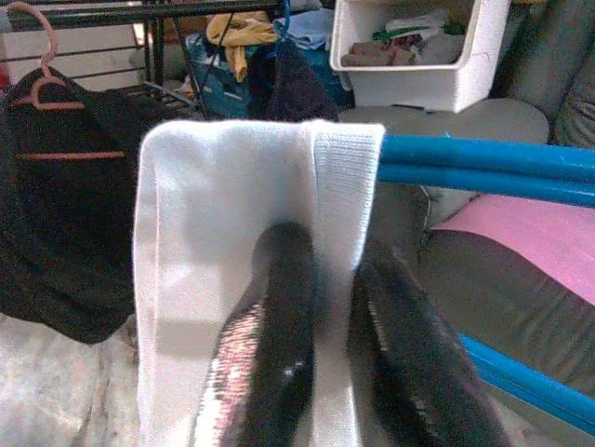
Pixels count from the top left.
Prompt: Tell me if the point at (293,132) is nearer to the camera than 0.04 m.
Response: No.

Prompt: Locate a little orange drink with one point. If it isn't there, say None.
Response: None

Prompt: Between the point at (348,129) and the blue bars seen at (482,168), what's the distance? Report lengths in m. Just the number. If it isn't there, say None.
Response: 0.03

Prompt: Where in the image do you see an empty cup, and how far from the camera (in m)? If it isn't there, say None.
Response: None

